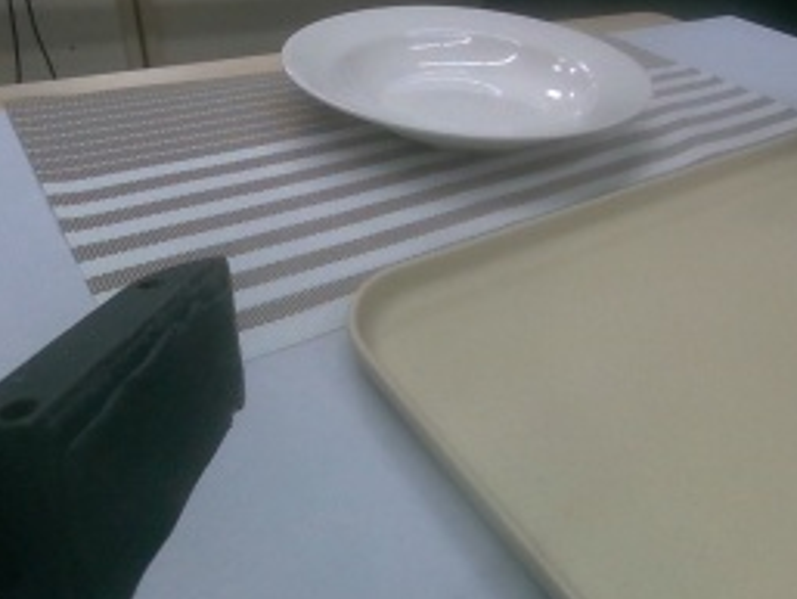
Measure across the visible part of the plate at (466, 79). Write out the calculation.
Physical size: about 20.6 cm
Opposite edges: (289, 77), (649, 77)
Size in pixels = 649 - 289 = 360 px
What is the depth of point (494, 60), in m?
0.459
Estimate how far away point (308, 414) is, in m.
0.208
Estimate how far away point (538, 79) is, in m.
0.444
